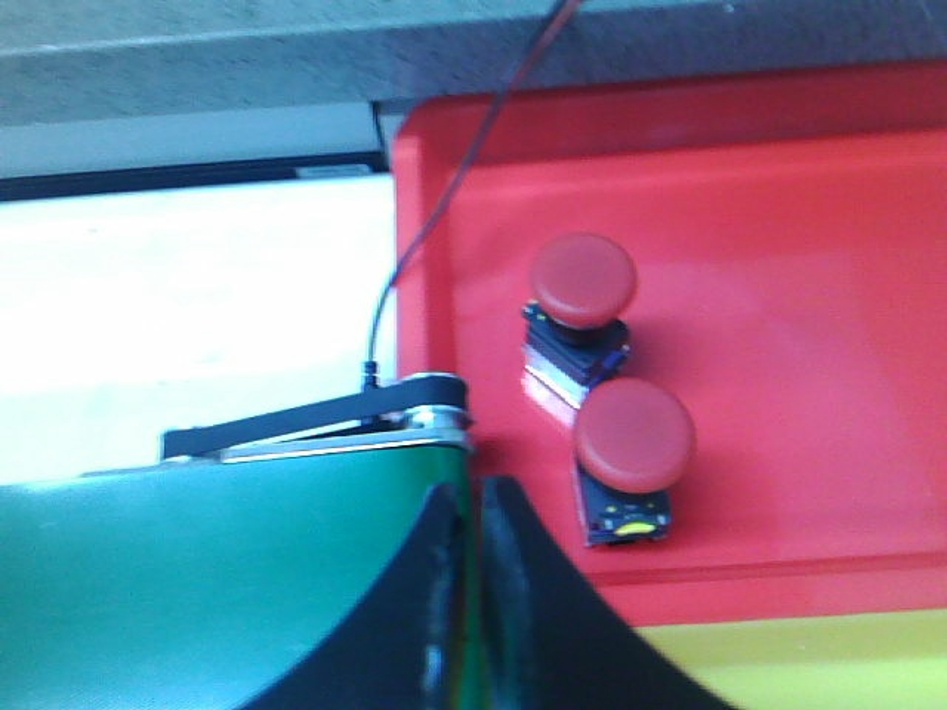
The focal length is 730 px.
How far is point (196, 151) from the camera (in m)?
0.386
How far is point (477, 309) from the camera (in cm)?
34.5
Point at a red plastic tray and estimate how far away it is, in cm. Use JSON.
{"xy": [774, 203], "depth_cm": 36.4}
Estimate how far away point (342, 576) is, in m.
0.219
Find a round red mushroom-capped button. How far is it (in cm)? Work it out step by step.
Position in the image: (632, 432)
Endpoints: (581, 409), (687, 462)
Apparent size = √((687 − 581)² + (462 − 409)²) = 119 px
True size ≈ 3.6 cm
Depth = focal length × true size / apparent size = 730 × 3.6 / 119 = 22.1 cm
